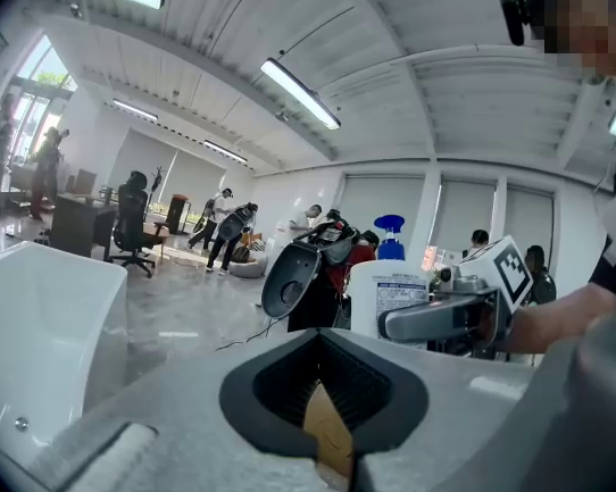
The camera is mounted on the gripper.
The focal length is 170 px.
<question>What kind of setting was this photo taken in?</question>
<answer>It was taken in a large, bright indoor workspace with a shiny floor and several people.</answer>
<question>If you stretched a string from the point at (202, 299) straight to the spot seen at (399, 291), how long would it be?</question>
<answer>About 2.24 m.</answer>
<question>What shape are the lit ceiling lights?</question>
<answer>long and narrow, like bars</answer>
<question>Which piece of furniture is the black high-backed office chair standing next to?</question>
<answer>a desk</answer>
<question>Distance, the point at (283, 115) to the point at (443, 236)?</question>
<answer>approx 2.70 m</answer>
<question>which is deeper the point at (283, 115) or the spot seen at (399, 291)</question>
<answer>The point at (283, 115) is more distant.</answer>
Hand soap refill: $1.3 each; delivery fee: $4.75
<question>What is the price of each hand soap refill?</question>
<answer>$1.3</answer>
